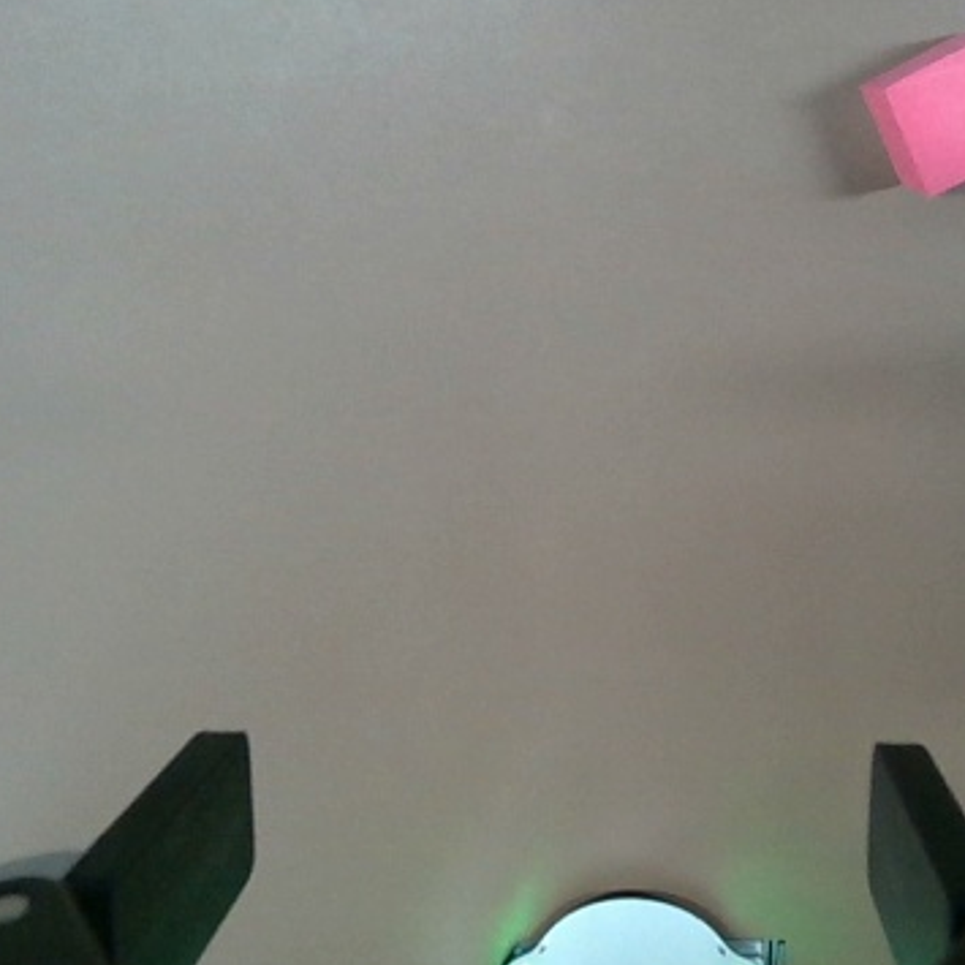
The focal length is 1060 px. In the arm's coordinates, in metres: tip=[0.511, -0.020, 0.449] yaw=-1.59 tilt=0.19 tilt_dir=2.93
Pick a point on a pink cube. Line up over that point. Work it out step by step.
Pink cube: pixel (950, 112)
Going straight down, the gripper lands at: (639, 297)
Error right in the image ≈ 0.153 m
Error up in the image ≈ 0.100 m
Image right, in the arm's axes = (cos(yaw), sin(yaw)) = (cos(-1.59), sin(-1.59)) = (-0.019, -1.000)
Image up, in the arm's axes = (-sin(yaw), cos(yaw)) = (1.000, -0.019)
Move = error right * image right + error up * image up = 0.153 * (-0.019, -1.000) + 0.100 * (1.000, -0.019) = (0.097, -0.155) m
Goal = tip + move = (0.511, -0.020) + (0.097, -0.155) = (0.608, -0.175) m
Length of the move = sqrt(0.097^2 + (-0.155)^2) = 0.183 m
Lined up already (within 0.02 m)? 0.183 >= 0.02, so no
